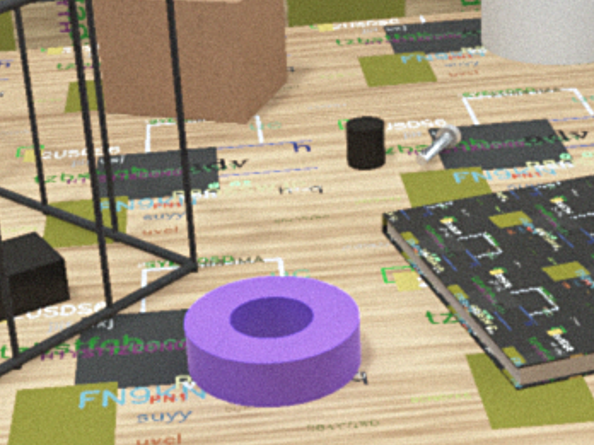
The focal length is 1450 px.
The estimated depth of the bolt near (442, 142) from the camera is 0.72 m.
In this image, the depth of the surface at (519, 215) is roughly 0.64 m.
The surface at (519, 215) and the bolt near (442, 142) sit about 0.09 m from each other.
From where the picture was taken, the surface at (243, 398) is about 0.53 m away.
